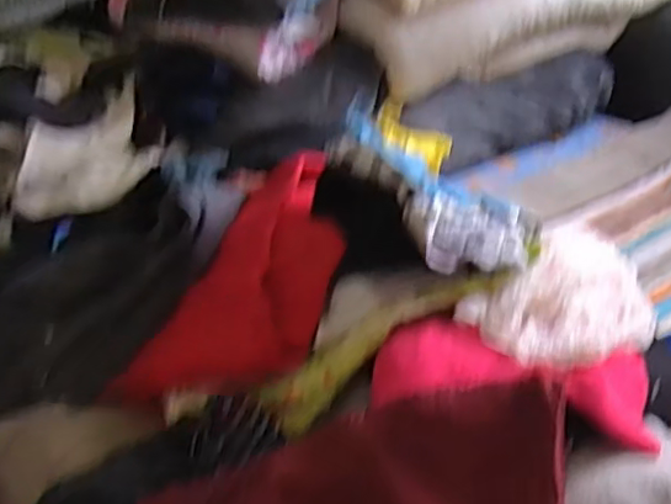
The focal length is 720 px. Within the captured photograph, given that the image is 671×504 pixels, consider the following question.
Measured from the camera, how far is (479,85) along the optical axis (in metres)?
1.439

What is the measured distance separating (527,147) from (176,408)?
93.6 centimetres

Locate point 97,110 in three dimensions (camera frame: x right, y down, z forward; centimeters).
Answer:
(-38.1, -23.7, 128.5)

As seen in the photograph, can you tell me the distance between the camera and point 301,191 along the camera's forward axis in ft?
3.055

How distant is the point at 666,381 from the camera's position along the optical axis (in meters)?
0.734

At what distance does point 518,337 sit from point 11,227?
0.868 meters

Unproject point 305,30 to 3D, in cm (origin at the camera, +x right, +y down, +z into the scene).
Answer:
(-4.7, -40.0, 131.4)

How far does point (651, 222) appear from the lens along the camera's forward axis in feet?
3.873

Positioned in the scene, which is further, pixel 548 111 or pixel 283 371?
pixel 548 111

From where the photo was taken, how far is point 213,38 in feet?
4.330

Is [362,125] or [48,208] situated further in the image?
[48,208]

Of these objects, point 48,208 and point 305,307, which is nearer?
point 305,307

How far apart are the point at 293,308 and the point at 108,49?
0.841 m

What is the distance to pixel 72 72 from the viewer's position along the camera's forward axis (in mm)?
1347

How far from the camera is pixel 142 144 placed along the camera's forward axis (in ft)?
4.270

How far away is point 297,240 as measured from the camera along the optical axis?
873 millimetres

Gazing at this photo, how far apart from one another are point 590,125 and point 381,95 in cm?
51.1

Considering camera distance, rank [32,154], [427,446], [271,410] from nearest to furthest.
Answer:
1. [427,446]
2. [271,410]
3. [32,154]

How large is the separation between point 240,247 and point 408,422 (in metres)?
0.327

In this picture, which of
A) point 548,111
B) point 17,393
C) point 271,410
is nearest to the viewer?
point 271,410

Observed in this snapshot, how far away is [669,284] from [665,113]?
0.720m

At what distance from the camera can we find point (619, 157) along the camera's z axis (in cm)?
136.3

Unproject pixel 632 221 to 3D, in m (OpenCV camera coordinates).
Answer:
(0.516, -0.052, 1.178)
